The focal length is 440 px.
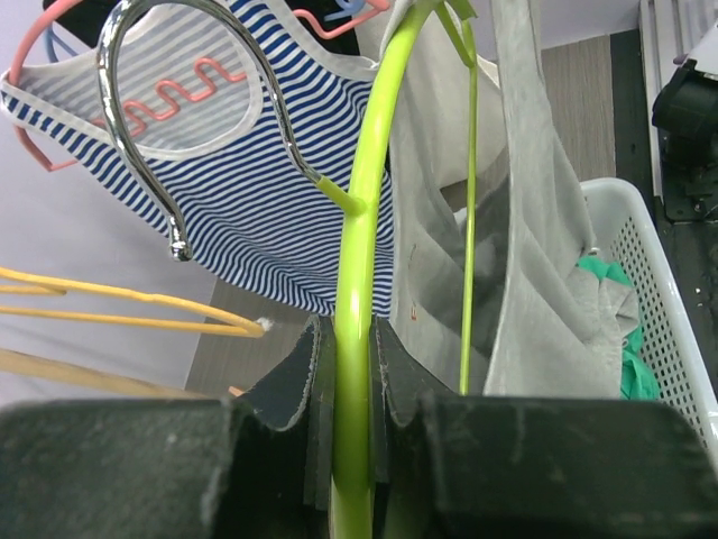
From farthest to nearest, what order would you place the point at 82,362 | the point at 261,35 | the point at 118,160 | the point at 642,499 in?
the point at 82,362, the point at 118,160, the point at 261,35, the point at 642,499

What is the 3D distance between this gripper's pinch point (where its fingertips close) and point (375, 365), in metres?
0.046

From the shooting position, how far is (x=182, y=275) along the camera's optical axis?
812 mm

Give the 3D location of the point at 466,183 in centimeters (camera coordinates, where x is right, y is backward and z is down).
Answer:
(17.2, -71.4, -14.3)

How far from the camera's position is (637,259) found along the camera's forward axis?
1.616 feet

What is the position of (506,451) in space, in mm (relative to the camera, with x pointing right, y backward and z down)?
(11, -32, 13)

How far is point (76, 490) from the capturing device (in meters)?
0.030

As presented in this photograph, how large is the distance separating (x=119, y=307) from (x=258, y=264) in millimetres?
269

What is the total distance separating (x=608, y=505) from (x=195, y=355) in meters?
0.876

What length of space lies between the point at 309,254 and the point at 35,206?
1.265 feet

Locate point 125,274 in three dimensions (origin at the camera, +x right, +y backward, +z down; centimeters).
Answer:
(-38.3, -71.3, 0.5)

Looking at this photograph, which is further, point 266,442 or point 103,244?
point 103,244

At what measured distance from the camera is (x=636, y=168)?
61.1 cm

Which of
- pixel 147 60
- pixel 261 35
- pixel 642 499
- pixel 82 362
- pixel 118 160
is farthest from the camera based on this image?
pixel 82 362

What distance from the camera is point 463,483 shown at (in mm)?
35

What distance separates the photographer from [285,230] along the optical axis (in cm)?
55.4

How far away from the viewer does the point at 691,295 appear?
0.519 metres

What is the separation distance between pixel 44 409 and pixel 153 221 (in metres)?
0.528

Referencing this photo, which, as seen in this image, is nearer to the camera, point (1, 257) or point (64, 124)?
point (64, 124)

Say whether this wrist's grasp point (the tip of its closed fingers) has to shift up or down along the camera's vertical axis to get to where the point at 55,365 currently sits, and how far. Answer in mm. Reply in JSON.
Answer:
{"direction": "down", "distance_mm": 66}

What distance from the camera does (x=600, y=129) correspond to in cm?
65.7

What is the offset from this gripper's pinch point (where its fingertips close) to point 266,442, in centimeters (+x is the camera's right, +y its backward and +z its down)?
(-0.6, 10.6, -0.1)

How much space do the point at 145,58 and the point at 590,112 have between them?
622 millimetres

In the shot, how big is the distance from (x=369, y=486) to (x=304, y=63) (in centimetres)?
35.1

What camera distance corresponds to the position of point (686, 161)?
1.815 feet

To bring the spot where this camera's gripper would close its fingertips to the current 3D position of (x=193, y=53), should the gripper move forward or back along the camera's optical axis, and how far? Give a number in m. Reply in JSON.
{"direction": "forward", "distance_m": 0.219}

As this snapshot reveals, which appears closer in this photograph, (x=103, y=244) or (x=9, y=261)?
(x=9, y=261)
